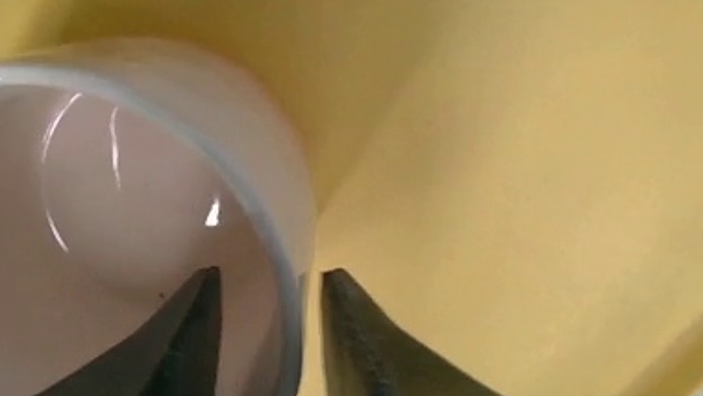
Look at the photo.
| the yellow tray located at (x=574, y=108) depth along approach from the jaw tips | 5.6 centimetres |
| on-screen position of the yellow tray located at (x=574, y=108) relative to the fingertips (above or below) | Above |
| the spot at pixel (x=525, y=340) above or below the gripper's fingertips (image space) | Below |
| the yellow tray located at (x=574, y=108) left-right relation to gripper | Right |
